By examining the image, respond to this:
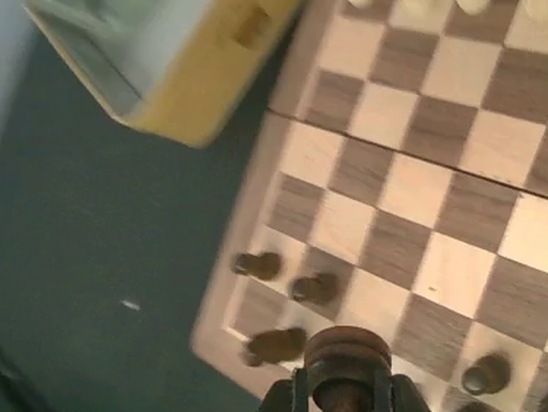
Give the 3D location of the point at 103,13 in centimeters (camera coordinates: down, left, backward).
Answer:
(-15.3, 13.6, -46.8)

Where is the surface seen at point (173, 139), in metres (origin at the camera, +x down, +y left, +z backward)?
(-0.046, 0.069, -0.402)

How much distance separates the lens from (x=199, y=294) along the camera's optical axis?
36.7cm

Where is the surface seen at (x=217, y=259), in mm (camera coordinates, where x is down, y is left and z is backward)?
(33, 35, -362)

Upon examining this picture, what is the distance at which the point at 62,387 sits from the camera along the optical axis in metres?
0.44

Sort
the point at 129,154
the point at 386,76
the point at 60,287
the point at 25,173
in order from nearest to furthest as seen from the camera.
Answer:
the point at 386,76 < the point at 129,154 < the point at 60,287 < the point at 25,173

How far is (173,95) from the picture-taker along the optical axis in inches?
13.33

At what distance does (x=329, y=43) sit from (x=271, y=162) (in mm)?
71

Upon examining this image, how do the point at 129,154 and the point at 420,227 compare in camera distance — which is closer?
the point at 420,227

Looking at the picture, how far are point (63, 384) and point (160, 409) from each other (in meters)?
0.10

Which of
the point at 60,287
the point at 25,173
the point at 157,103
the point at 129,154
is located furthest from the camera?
the point at 25,173

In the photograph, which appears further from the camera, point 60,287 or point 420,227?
point 60,287

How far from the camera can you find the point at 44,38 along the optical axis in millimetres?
525

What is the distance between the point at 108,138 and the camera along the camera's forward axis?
44.6 centimetres

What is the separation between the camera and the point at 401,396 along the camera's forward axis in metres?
0.08

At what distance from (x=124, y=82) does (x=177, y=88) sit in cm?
10.3

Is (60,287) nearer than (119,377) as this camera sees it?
No

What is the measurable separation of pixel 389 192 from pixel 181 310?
17.2 cm

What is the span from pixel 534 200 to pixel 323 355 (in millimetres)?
162

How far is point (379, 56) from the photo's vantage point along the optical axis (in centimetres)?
28.2

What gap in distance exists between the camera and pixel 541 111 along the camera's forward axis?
23.0 cm

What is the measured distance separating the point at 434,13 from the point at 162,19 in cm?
23.7

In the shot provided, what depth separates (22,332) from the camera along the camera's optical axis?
0.48m
